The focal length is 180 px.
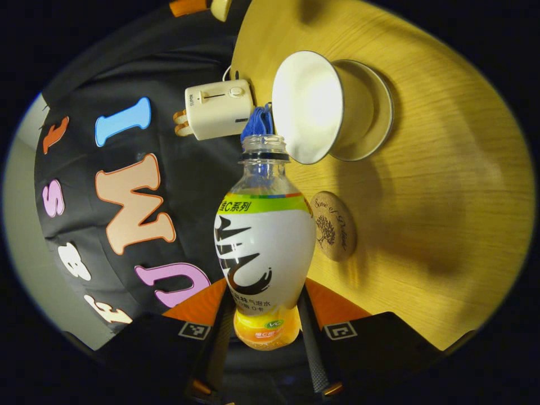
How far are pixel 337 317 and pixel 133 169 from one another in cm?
75.2

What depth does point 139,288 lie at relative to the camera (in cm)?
54.4

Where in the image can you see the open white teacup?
(307, 106)

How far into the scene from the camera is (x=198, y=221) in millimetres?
602

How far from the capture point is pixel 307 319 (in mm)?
75

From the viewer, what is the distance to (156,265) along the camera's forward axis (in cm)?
56.2

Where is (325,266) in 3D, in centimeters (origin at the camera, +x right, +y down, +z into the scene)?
(8.1, 10.4, 23.7)

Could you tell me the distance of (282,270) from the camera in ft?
0.267

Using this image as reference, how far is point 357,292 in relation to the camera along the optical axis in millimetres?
172

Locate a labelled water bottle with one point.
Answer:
(262, 248)

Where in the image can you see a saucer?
(379, 106)

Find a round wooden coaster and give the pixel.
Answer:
(333, 225)

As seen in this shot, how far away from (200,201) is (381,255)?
58.5cm

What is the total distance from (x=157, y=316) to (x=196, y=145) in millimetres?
644

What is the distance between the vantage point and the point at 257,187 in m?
0.087

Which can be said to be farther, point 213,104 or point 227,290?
point 213,104

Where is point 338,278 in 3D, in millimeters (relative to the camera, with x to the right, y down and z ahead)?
(92, 114, 209)

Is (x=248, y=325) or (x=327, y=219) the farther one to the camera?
(x=327, y=219)

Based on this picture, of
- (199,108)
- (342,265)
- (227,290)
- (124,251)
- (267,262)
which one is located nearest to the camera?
(267,262)

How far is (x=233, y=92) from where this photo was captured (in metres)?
0.315

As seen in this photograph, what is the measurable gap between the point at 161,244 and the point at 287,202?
65.9cm
